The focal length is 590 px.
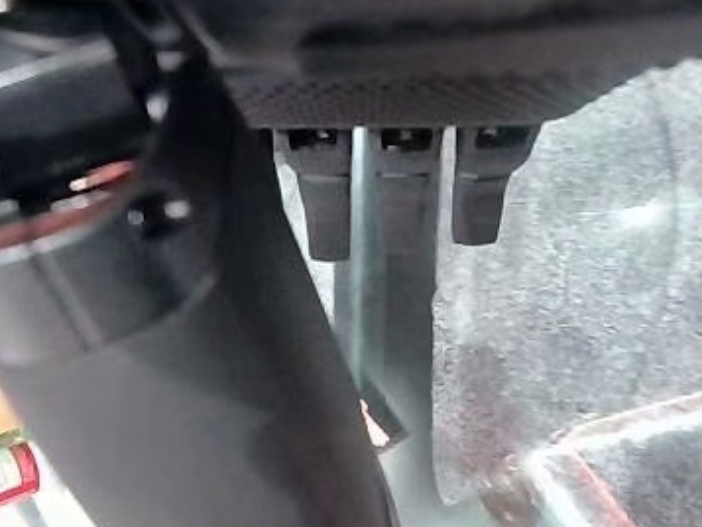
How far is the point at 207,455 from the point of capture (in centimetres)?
7.9

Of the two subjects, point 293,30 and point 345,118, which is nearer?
point 293,30

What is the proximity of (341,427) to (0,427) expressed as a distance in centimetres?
53.6

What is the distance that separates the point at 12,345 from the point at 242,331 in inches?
1.04

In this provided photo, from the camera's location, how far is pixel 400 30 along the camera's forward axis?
61 mm

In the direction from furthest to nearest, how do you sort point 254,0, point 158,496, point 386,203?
point 386,203 → point 158,496 → point 254,0

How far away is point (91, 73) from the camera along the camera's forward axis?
0.06 m

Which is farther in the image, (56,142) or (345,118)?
(345,118)

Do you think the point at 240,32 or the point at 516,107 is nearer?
the point at 240,32

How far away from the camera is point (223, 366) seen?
7.5 cm

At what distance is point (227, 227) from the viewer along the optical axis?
0.238ft

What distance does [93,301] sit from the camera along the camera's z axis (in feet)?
0.21

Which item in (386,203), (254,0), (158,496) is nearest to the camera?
(254,0)

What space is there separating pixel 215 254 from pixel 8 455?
61.7cm

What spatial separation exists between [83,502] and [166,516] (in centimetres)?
1.4

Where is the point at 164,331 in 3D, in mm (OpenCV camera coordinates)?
(-22, 8, 69)

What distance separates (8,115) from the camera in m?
0.06

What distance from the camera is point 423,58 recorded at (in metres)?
0.07

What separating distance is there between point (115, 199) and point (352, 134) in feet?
0.22

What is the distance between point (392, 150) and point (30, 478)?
60.2 centimetres

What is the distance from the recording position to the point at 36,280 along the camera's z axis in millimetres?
63

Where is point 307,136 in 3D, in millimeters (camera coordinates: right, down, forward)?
(-8, -24, 113)

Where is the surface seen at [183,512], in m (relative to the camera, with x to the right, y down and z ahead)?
(-0.024, 0.035, 0.083)
